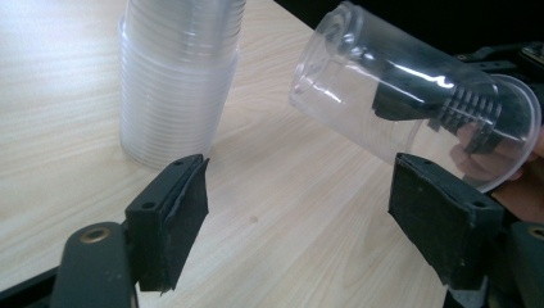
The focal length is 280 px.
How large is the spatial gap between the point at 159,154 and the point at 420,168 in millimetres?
169

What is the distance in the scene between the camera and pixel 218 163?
0.237 metres

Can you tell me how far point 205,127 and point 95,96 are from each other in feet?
0.369

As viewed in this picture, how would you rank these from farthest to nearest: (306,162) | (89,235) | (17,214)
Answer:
1. (306,162)
2. (17,214)
3. (89,235)

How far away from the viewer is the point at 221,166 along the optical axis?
23.5 centimetres

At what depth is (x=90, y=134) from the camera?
0.208m

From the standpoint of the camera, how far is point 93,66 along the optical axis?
0.257 metres

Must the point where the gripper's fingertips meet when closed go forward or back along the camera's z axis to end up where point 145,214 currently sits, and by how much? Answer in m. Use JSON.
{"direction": "back", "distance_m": 0.048}

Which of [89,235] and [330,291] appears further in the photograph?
[330,291]

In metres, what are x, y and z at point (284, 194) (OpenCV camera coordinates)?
(0.010, 0.035, 0.241)

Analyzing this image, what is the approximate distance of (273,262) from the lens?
197 mm

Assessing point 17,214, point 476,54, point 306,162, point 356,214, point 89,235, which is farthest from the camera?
point 306,162

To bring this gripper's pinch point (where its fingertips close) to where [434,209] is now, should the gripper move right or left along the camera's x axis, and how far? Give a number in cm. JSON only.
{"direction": "right", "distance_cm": 3.4}

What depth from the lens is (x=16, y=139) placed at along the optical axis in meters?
0.185

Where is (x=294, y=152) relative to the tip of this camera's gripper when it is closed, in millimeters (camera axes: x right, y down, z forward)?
(13, -10, 169)

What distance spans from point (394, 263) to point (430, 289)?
35 millimetres

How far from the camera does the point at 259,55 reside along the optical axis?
0.391 metres

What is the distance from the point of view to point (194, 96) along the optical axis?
0.168 meters

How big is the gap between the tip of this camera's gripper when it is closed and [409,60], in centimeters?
9.0

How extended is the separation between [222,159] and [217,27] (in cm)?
11.9

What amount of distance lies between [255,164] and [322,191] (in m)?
0.067

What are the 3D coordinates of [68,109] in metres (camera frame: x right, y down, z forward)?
(-0.159, -0.035, 0.216)

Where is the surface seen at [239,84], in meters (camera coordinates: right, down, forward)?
(-0.039, -0.082, 0.326)

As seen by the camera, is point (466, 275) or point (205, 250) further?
point (205, 250)

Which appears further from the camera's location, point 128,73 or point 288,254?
point 288,254

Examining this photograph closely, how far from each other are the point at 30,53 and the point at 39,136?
0.099m

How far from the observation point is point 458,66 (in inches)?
5.91
